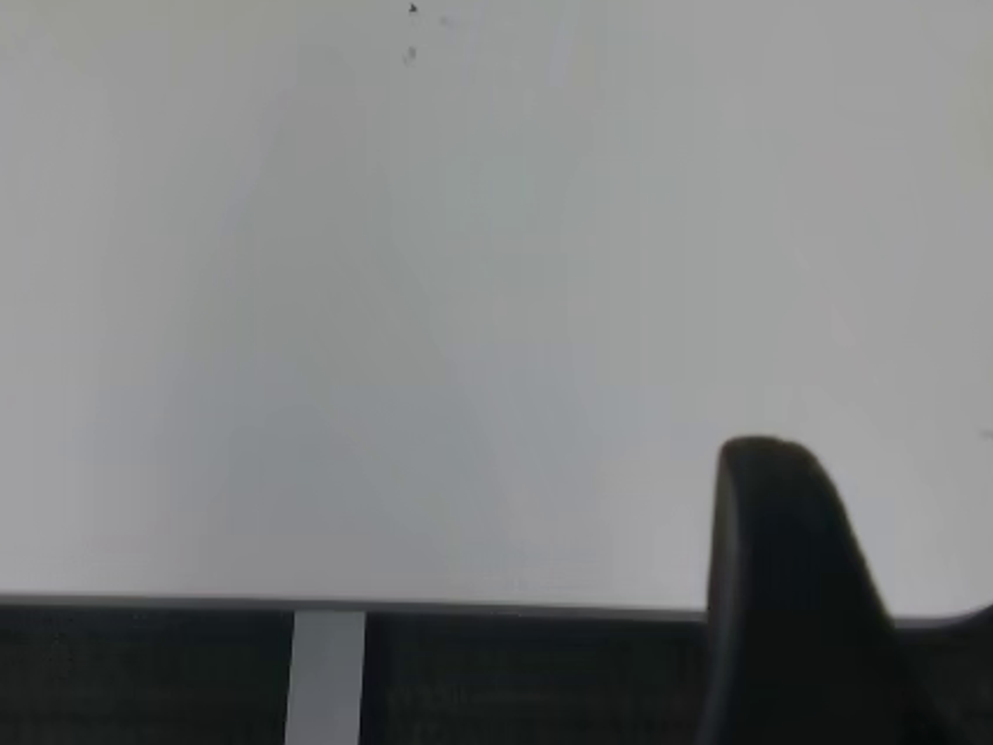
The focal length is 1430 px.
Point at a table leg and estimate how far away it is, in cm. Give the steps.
Pixel: (323, 701)
Endpoints: (291, 683), (361, 687)
Size in the image = √((361 - 291)² + (687 - 683)²) = 70 px
Actual size ≈ 5.8 cm
Distance = focal length · actual size / size in the image = 1430 · 5.8 / 70 = 118.5 cm
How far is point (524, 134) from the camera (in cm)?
54.5
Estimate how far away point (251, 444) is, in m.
0.49
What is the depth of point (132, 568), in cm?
47.5
